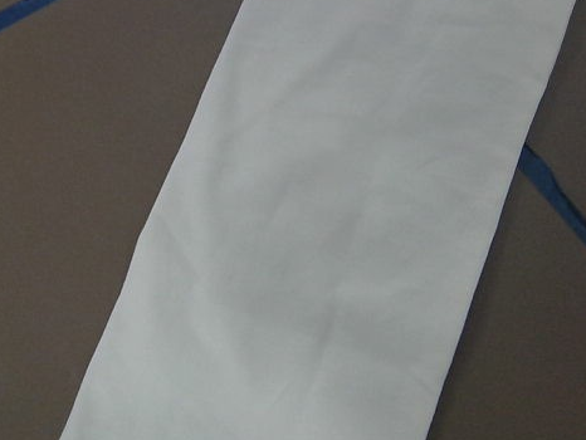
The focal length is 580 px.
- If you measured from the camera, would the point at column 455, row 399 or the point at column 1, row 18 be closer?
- the point at column 455, row 399
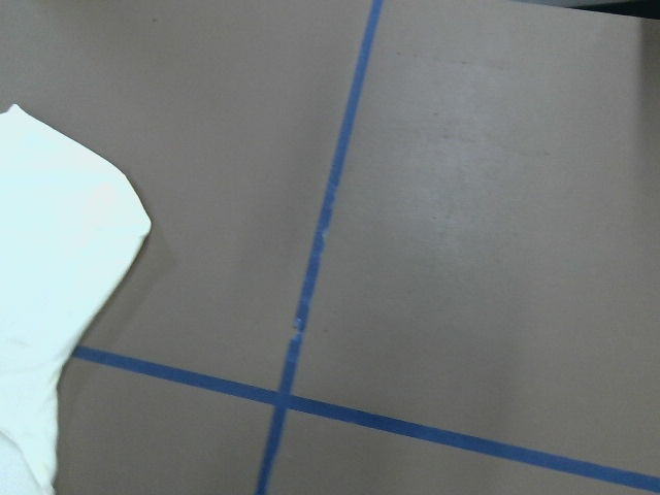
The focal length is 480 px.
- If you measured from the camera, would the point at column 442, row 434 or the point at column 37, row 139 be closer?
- the point at column 442, row 434
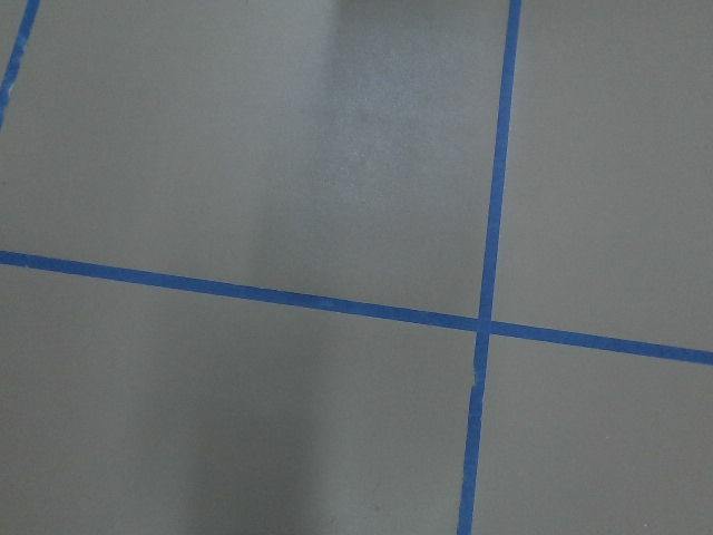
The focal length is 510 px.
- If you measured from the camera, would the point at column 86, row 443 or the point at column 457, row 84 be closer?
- the point at column 86, row 443
